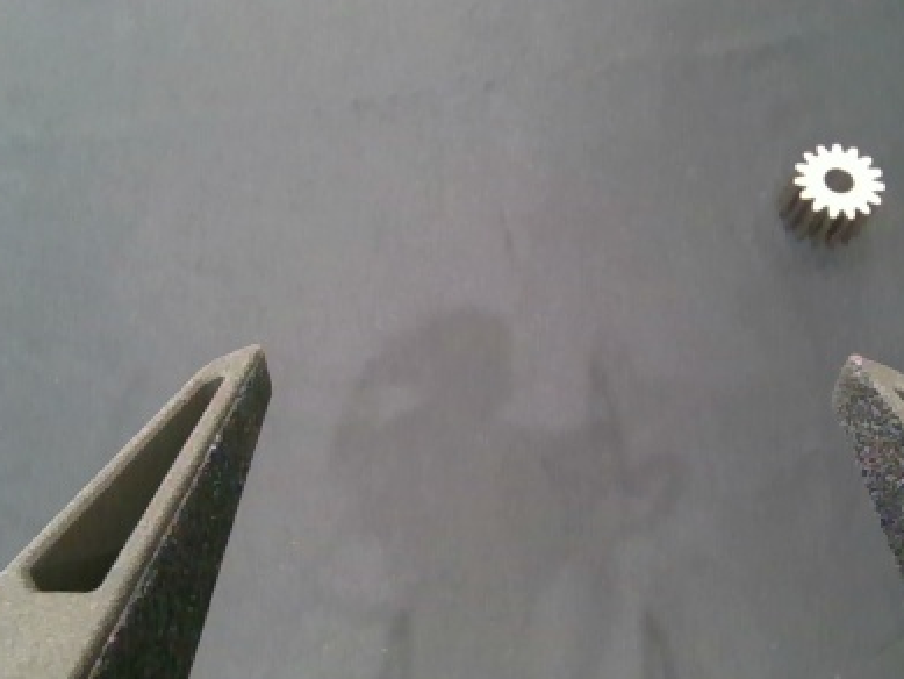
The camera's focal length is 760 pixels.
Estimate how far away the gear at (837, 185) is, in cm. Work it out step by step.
Real span ≈ 4.7 cm
Endpoints: (804, 235), (859, 152)
Span in the image = √((859 − 804)² + (235 − 152)²) = 100 px
Distance from the camera = focal length × real span ÷ span in the image = 760 × 4.7 ÷ 100 = 35.7 cm
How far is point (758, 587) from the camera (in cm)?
32.2
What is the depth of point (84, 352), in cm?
36.5
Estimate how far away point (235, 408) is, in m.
0.105
